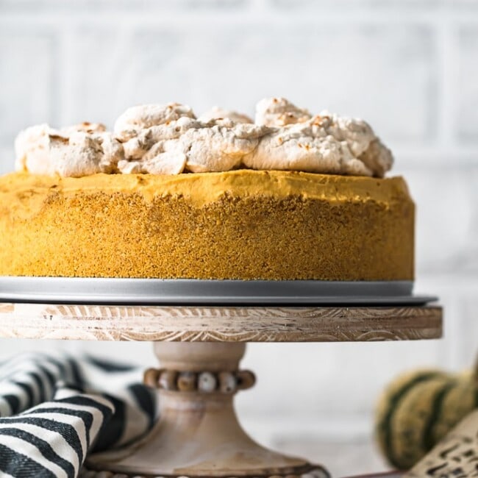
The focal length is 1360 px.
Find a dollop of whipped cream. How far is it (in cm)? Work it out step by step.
Location: (207, 142)
Endpoints: (15, 145), (380, 142)
Span in the image = sqrt((380 - 15)^2 + (145 - 142)^2) = 365 px
Real span ≈ 18.6 cm
Depth = focal length * real span / span in the image = 1360 * 18.6 / 365 = 69.3 cm
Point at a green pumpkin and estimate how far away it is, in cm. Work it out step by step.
Location: (421, 412)
Endpoints: (381, 448), (471, 373)
Span in the image = sqrt((471 - 381)^2 + (448 - 373)^2) = 117 px
Real span ≈ 8.5 cm
Depth = focal length * real span / span in the image = 1360 * 8.5 / 117 = 98.8 cm
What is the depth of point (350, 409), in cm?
128.9
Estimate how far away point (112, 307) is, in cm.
65.7
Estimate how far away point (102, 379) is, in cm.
98.8
